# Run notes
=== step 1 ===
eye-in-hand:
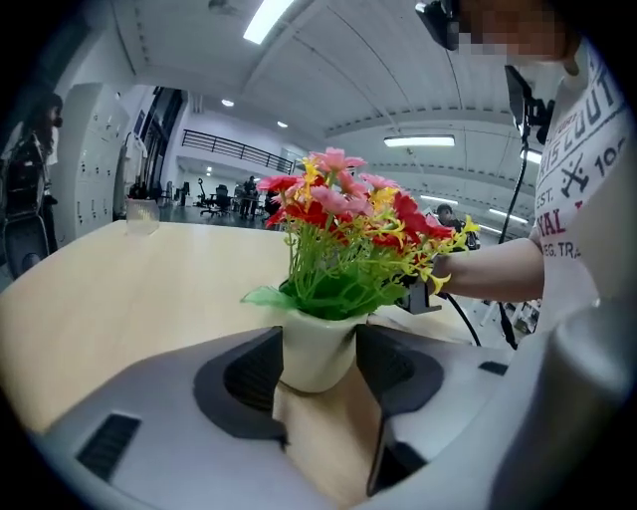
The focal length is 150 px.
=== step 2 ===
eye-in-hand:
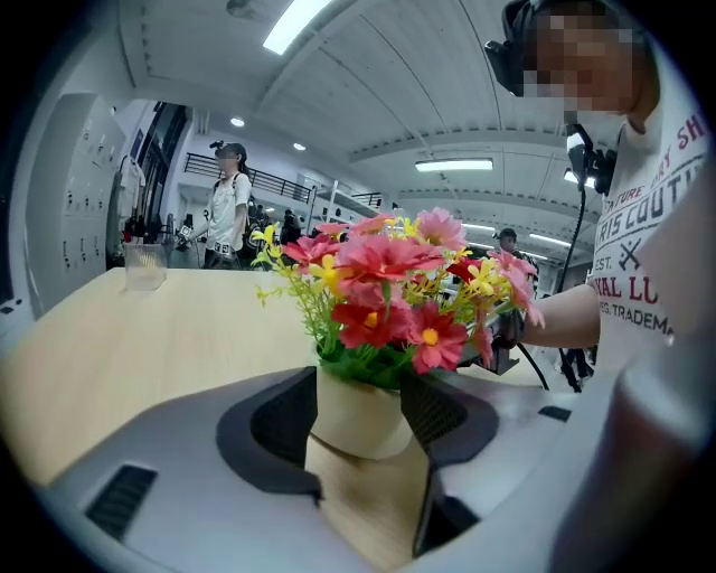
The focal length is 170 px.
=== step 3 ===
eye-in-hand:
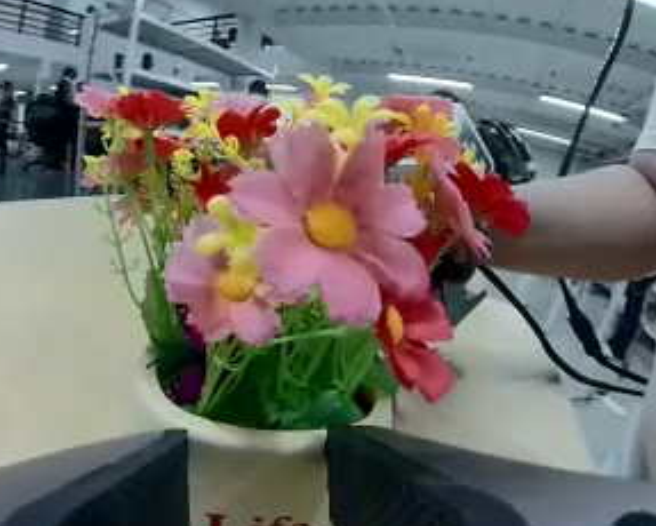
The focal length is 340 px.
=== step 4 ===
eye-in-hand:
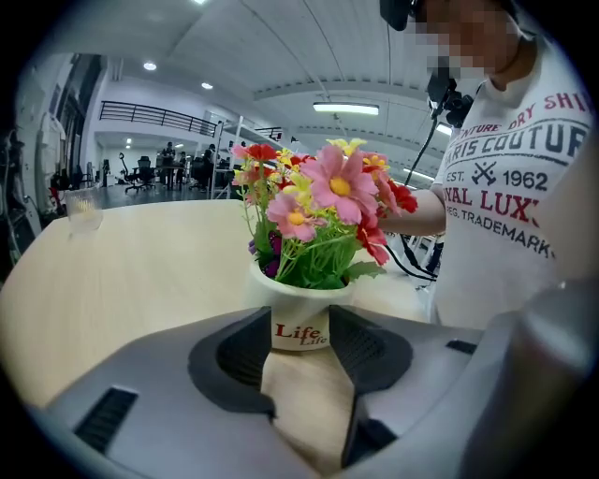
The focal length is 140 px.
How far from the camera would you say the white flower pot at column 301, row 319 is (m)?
0.12 meters

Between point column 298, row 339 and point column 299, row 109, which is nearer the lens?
point column 298, row 339

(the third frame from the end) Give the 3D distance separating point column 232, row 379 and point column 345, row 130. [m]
3.46 meters

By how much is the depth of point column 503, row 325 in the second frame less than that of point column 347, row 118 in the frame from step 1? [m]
2.13 meters

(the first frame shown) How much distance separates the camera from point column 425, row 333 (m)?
0.24 meters

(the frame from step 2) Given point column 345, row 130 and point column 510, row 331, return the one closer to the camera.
point column 510, row 331

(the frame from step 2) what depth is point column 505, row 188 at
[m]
2.57 meters

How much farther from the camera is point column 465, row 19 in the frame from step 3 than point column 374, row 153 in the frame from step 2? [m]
0.80 meters

